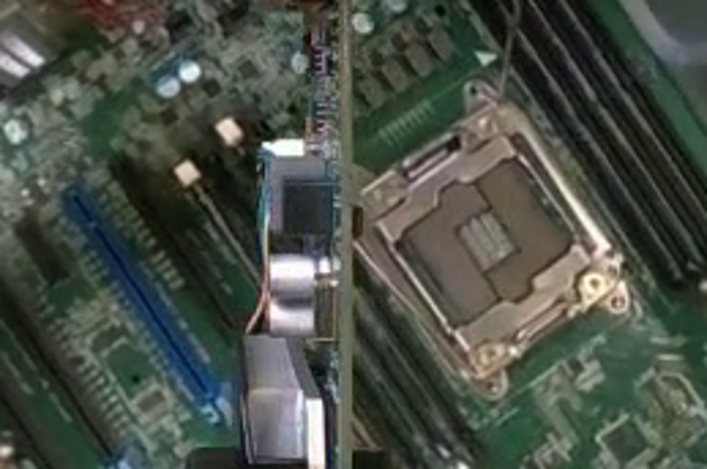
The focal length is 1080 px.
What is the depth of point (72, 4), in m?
0.368
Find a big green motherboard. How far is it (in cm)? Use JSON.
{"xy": [53, 265], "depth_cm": 38.7}
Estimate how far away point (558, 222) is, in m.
0.393
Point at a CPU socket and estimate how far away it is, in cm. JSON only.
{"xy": [481, 235], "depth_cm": 39.3}
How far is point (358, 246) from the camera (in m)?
0.385
